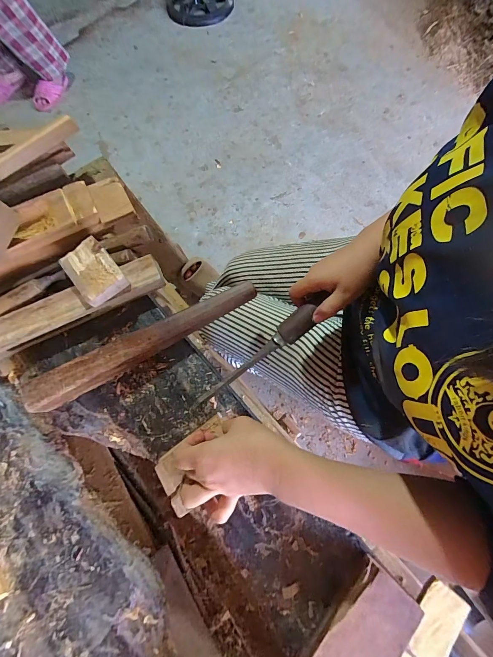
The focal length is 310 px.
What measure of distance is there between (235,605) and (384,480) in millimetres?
420

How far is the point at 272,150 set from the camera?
1.397m

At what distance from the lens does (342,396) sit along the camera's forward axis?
0.463 metres

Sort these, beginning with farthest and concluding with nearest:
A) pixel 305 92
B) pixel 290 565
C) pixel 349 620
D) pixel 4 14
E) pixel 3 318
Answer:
1. pixel 305 92
2. pixel 4 14
3. pixel 3 318
4. pixel 290 565
5. pixel 349 620

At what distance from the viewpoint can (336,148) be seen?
1379 millimetres

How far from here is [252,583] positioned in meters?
0.415

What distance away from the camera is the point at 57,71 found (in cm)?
142.1

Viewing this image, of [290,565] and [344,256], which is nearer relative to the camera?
[344,256]

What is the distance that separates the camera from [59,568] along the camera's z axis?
440 millimetres

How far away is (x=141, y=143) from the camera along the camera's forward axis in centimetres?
145.7

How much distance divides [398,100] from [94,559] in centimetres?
207.5

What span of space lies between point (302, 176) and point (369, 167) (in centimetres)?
33.4

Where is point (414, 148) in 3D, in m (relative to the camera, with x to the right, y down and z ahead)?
(0.836, -0.906, 1.347)

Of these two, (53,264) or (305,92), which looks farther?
(305,92)

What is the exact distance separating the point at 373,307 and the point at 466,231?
0.197m

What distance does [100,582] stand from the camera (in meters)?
0.432

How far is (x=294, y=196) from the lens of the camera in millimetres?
1323

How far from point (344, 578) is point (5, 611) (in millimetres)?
401

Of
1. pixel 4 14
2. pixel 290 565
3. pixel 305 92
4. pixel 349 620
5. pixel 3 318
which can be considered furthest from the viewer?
pixel 305 92

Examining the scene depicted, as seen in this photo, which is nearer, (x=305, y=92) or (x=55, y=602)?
(x=55, y=602)

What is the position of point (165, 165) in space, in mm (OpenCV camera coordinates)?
(-369, -792, 1411)

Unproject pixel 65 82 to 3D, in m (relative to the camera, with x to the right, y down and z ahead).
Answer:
(-0.875, -1.238, 1.473)

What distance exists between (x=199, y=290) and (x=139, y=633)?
87.7 centimetres
